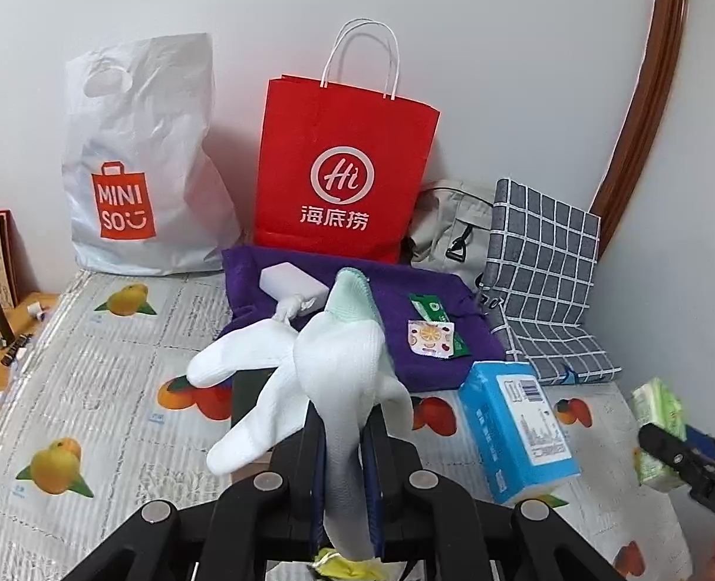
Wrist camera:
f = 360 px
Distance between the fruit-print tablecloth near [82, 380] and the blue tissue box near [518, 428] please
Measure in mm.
464

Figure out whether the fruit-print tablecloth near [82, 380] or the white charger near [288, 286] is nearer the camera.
fruit-print tablecloth

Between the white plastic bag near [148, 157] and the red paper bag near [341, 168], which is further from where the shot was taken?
red paper bag

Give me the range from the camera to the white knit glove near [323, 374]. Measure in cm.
11

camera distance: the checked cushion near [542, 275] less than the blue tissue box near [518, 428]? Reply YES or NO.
NO

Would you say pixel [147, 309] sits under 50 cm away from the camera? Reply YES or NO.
YES

